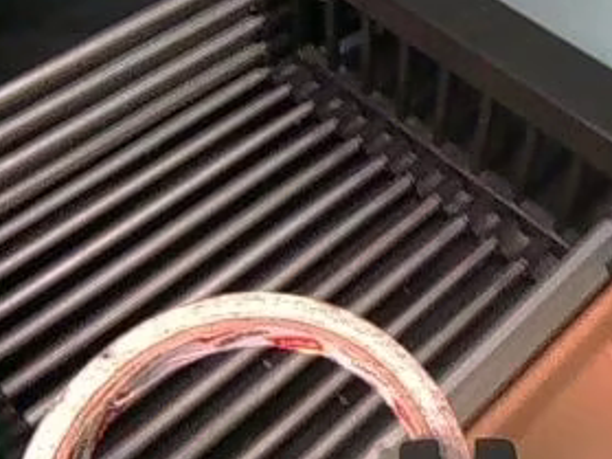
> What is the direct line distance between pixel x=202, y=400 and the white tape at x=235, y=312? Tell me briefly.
Approximately 5.3 inches.
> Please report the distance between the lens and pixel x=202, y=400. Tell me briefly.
12.6 inches, roughly.
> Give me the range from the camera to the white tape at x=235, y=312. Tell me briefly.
Its depth is about 7.7 inches.
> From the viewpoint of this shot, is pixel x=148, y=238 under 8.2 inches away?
no
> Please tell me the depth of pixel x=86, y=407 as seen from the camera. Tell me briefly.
7.6 inches from the camera.
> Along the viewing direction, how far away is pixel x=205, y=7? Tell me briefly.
That's 14.8 inches.
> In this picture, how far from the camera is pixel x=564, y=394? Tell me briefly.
It's about 12.7 inches away.
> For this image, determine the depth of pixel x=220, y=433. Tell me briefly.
About 12.3 inches from the camera.
